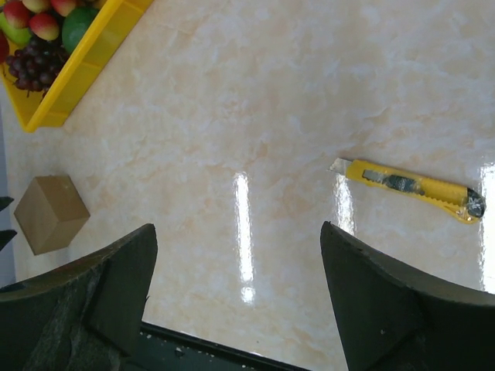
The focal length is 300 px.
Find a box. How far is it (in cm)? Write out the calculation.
Pixel: (50, 212)
Edges: (34, 179), (67, 245)
Size in the image = √((67 - 34)² + (245 - 179)²) = 74 px
Actual size ≈ 14.2 cm
Depth = focal length × actual size / size in the image = 300 × 14.2 / 74 = 57.6 cm
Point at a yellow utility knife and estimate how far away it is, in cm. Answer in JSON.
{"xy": [462, 202], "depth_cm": 27.9}
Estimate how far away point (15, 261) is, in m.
0.72
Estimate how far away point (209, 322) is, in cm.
44.7
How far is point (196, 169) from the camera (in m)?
0.44
